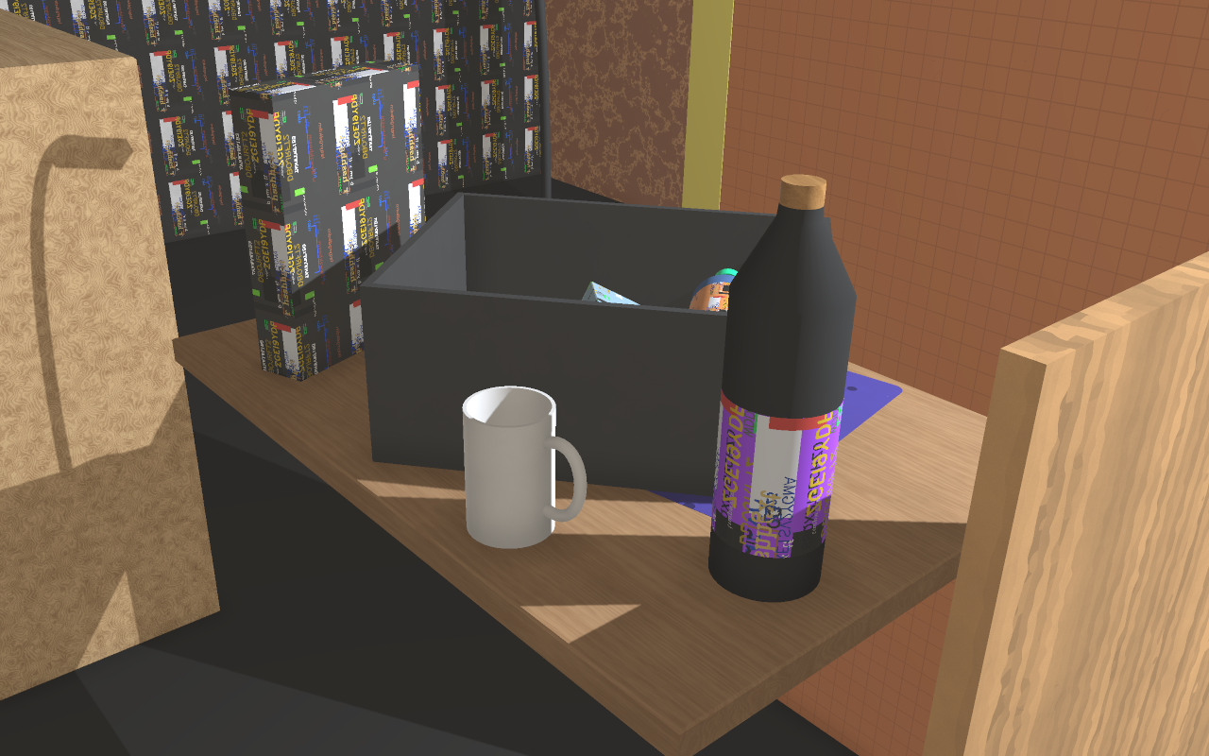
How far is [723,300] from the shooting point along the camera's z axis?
1.000 m

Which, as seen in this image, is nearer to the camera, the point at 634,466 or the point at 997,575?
the point at 997,575

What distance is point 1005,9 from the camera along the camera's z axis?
136.0 cm

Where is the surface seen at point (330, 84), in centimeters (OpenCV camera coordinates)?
(-27.1, -29.0, 108.9)

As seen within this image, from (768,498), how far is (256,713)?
148.4 centimetres

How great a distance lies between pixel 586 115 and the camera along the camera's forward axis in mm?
5015

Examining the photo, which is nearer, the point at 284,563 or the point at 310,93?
the point at 310,93

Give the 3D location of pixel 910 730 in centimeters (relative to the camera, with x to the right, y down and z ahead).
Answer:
(50.0, 57.6, 180.3)

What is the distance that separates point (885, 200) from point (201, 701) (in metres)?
1.468

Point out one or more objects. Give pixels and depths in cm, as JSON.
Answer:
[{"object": "bottle", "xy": [781, 403], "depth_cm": 75.7}]

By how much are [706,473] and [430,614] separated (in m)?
1.414

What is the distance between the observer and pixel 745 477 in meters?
0.791

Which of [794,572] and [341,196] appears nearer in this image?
[794,572]

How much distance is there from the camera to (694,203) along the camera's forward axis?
3.419m

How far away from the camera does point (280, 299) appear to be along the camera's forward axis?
1.121m

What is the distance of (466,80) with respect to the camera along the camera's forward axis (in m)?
4.941

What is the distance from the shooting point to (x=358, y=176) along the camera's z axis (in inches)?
45.50

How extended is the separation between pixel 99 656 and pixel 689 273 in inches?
59.63
